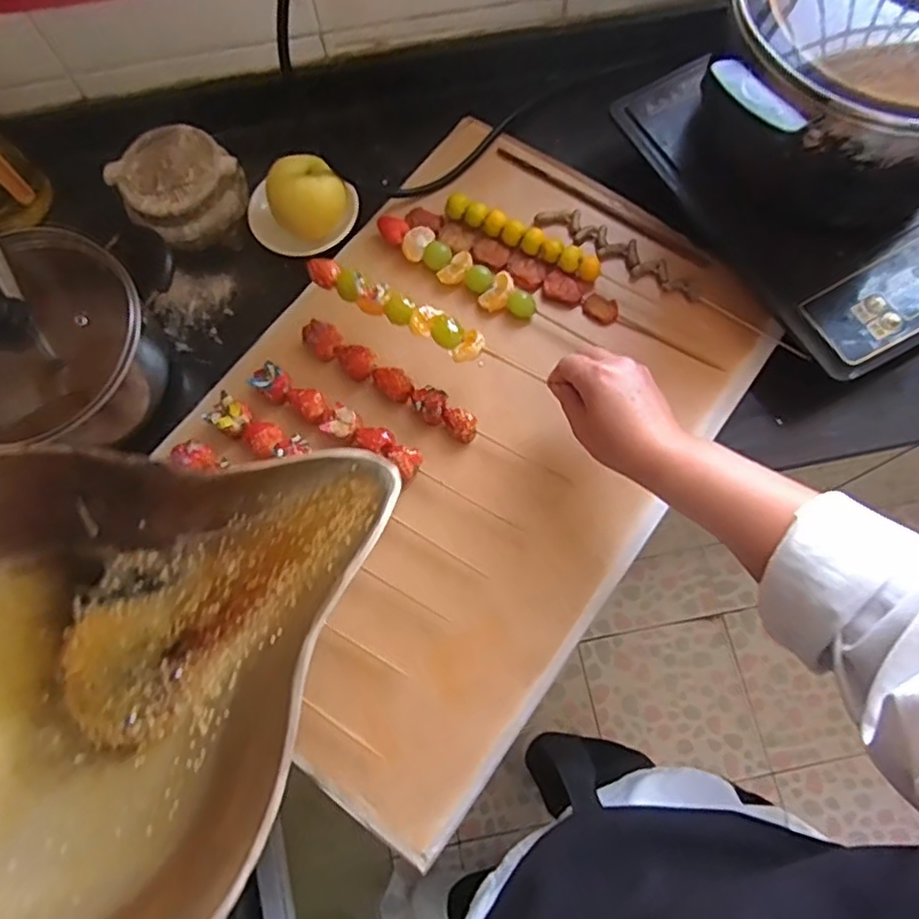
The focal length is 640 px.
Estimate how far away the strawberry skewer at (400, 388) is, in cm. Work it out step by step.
Edges: (302, 328), (477, 433)
Actual size ≈ 18.1 cm
Size in the image = √((477 − 302)² + (433 − 328)²) = 204 px
Distance = focal length × actual size ÷ size in the image = 640 × 18.1 ÷ 204 = 56.8 cm
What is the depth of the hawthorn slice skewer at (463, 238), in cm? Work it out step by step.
Edges: (399, 232), (704, 301)
Actual size ≈ 29.7 cm
Size in the image = √((704 − 399)² + (301 − 232)²) = 313 px
Distance = focal length × actual size ÷ size in the image = 640 × 29.7 ÷ 313 = 60.7 cm
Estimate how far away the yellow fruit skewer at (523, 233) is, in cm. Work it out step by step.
Edges: (446, 201), (599, 272)
Actual size ≈ 16.3 cm
Size in the image = √((599 − 446)² + (272 − 201)²) = 169 px
Distance = focal length × actual size ÷ size in the image = 640 × 16.3 ÷ 169 = 61.7 cm
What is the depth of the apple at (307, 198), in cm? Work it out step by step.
Edges: (307, 154), (307, 241)
Actual size ≈ 8.1 cm
Size in the image = 241 − 154 = 87 px
Distance = focal length × actual size ÷ size in the image = 640 × 8.1 ÷ 87 = 59.6 cm
